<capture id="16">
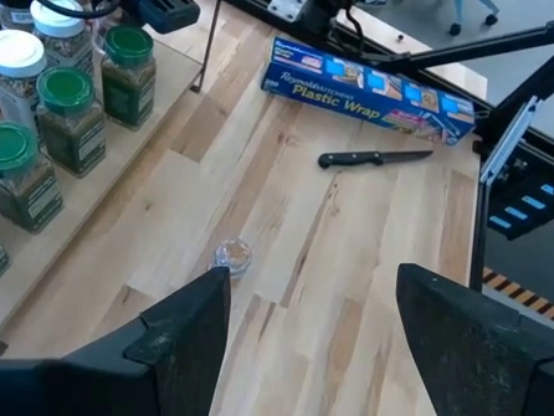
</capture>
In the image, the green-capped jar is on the left.
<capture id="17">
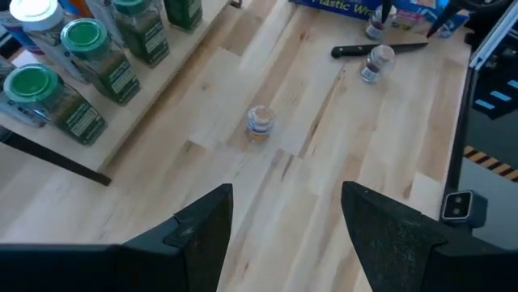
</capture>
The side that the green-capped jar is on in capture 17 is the left.
